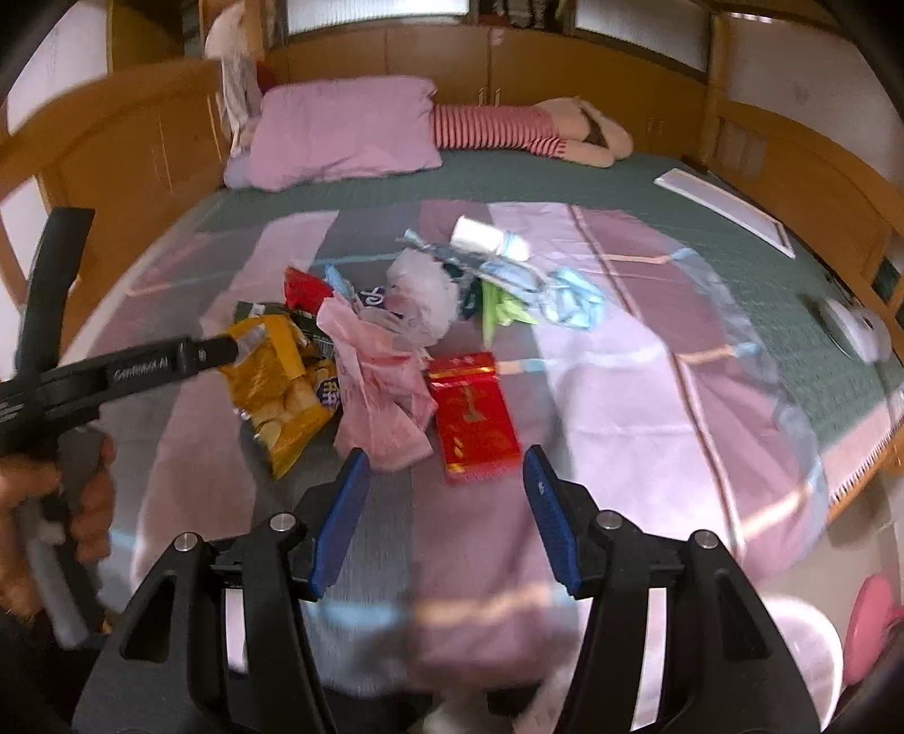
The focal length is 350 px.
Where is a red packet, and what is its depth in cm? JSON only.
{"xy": [475, 417], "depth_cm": 26.1}
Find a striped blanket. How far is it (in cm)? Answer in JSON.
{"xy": [621, 350], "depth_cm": 33.0}
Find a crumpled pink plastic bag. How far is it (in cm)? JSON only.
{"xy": [378, 389], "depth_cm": 24.7}
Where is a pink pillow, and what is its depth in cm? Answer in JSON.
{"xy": [339, 135], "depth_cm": 69.7}
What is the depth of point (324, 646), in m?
0.158
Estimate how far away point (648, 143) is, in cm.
115.2
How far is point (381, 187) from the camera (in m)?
0.665
